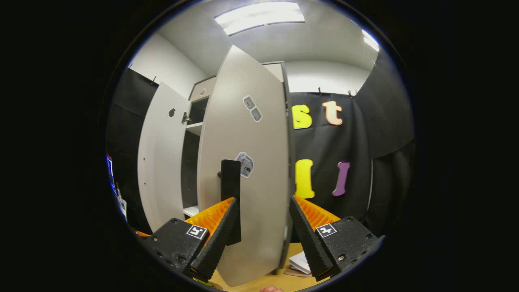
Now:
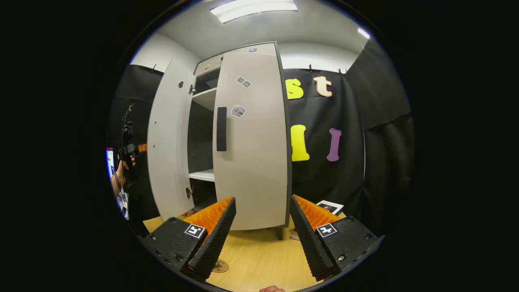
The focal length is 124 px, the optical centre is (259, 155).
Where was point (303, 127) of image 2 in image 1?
[310, 162]
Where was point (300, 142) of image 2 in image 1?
[305, 179]
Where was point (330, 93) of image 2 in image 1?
[340, 121]
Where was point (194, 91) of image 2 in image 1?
[188, 120]
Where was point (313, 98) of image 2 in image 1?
[321, 127]
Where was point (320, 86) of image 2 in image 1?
[330, 113]
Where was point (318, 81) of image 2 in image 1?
[327, 107]
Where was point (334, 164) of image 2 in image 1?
[340, 198]
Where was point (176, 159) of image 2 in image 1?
[170, 196]
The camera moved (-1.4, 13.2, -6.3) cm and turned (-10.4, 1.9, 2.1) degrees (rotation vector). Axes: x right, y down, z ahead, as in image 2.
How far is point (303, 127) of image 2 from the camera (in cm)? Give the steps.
Match in image 1: (310, 162)
Lens distortion: too large to triangulate
Depth by eye ~ 83.3 cm
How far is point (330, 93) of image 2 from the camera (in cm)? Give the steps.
Match in image 1: (340, 121)
Lens distortion: too large to triangulate
Depth by eye ~ 77.4 cm
